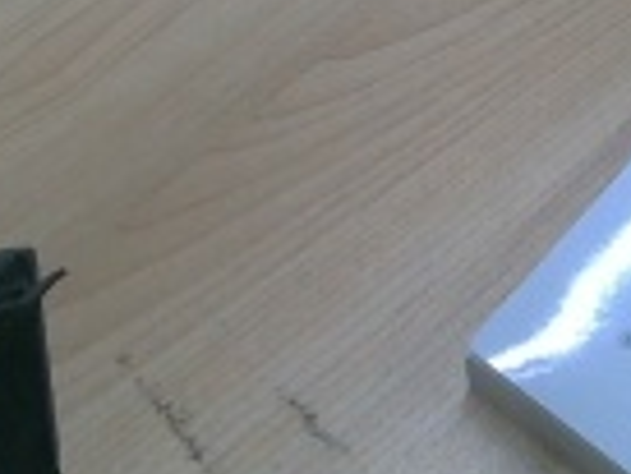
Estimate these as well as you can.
Prompt: How much further away from here is the surface at (393, 324) than the surface at (624, 439)? Reply in plain English.
Response: The additional distance from the camera to the surface at (393, 324), beyond the surface at (624, 439), is 3.7 centimetres.

Prompt: i need the depth for the surface at (531, 232)
Reply in plain English.
Response: From the look of it, the surface at (531, 232) is 21.1 centimetres from the camera.

Prompt: How far is the surface at (75, 98) from where the picture was taken? Reply in plain English.
Response: The depth of the surface at (75, 98) is 24.6 centimetres.

Prompt: I'm trying to figure out if the surface at (343, 80) or the surface at (412, 398) is closer to the camera. Which? Reply in plain English.
Response: Of the surface at (343, 80) and the surface at (412, 398), the shallower in depth is the surface at (412, 398).

